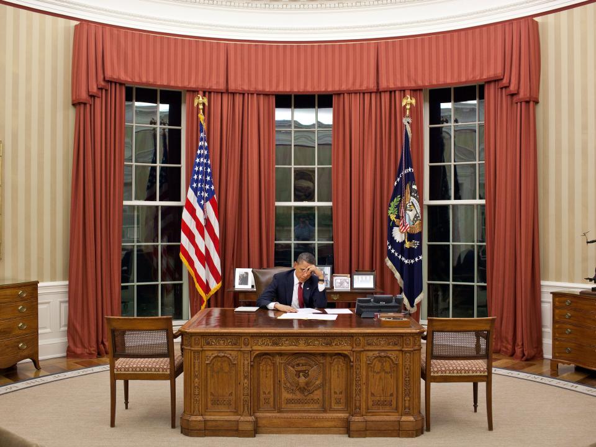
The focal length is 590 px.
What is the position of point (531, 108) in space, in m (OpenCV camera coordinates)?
(2.58, -1.26, 6.45)

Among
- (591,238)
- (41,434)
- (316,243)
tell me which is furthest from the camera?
(316,243)

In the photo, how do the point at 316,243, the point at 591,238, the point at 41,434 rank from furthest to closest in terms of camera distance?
the point at 316,243, the point at 591,238, the point at 41,434

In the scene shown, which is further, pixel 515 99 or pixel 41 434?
pixel 515 99

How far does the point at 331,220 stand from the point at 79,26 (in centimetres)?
369

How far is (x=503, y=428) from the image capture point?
4.24 m

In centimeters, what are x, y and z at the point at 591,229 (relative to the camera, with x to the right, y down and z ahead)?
(311, 6, 621)

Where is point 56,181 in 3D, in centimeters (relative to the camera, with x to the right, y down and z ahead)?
(-271, -47, 655)

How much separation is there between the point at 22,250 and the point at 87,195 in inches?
35.5

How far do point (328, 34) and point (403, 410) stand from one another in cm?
486

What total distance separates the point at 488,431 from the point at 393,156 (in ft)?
12.1

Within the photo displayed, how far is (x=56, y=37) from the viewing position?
6.54 metres

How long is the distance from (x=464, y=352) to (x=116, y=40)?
514 centimetres

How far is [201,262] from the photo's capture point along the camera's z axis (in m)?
6.70

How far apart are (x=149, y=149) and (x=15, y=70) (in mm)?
1683

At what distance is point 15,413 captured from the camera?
4586mm

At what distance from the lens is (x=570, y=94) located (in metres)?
6.35

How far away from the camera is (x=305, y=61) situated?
23.6 feet

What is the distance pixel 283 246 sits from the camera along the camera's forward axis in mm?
7402

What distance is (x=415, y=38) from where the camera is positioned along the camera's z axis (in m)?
7.00

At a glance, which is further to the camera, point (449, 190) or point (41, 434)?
point (449, 190)

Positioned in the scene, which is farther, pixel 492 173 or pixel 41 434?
pixel 492 173

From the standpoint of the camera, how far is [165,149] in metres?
7.29
